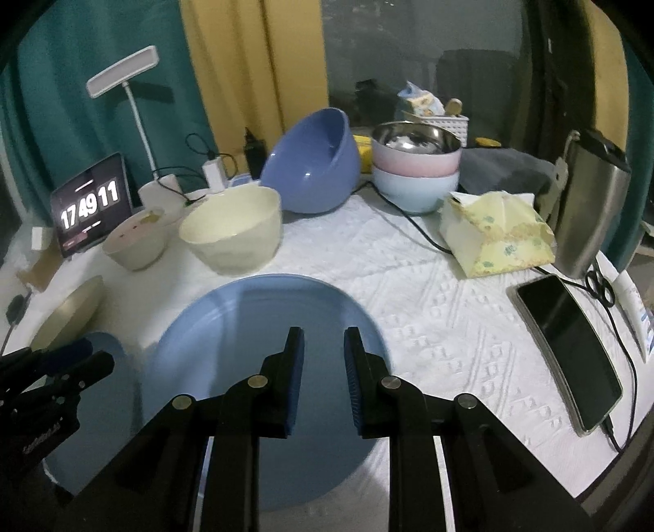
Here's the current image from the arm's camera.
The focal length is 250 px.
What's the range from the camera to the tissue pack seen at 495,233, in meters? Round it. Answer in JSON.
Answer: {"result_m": 0.18}
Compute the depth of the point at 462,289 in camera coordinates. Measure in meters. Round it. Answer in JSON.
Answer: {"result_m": 0.21}
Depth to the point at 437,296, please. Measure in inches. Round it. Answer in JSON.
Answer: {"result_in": 8}
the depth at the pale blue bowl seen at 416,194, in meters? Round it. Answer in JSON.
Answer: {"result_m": 0.27}
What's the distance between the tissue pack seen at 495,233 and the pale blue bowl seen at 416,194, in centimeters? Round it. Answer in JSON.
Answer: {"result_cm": 11}
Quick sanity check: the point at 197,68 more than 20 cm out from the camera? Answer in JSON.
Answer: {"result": true}
